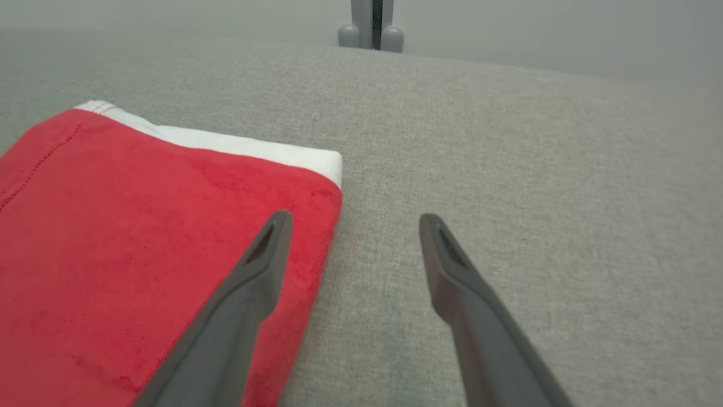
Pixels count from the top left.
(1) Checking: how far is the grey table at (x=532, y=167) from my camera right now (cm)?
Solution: It's roughly 20.7 centimetres from the lens.
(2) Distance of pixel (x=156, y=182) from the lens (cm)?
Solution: Approximately 15.4 centimetres.
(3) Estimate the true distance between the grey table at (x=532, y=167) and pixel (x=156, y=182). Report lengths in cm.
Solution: My estimate is 21.5 centimetres.
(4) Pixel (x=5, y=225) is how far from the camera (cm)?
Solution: 13.2 centimetres.
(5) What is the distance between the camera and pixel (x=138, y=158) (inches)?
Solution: 6.3 inches, roughly.
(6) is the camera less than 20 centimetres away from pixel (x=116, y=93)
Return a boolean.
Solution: false
